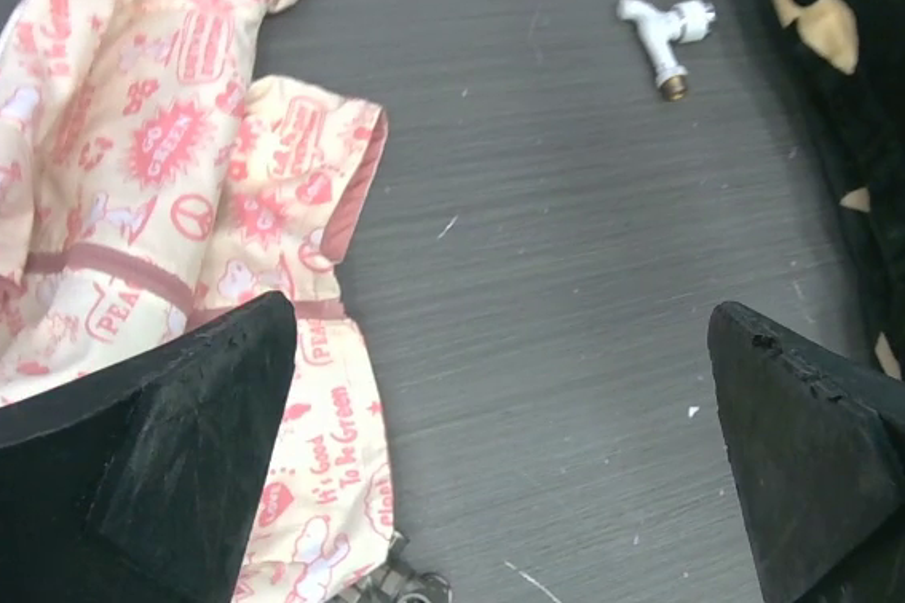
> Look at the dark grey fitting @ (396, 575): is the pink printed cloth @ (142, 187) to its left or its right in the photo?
Left
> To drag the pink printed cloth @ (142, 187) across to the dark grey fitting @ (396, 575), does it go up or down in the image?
Down
